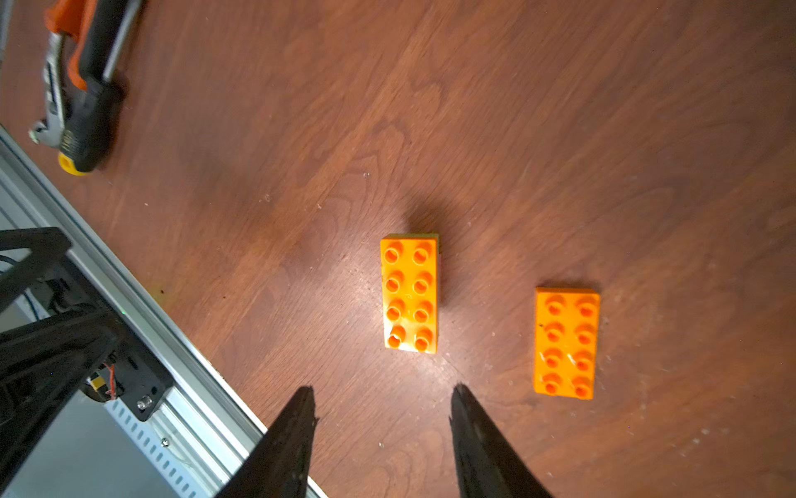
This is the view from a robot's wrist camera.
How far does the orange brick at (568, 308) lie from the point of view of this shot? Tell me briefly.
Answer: From where the picture was taken, the orange brick at (568, 308) is about 0.165 m away.
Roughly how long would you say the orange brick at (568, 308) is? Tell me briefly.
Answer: The longest measurement of the orange brick at (568, 308) is around 0.064 m.
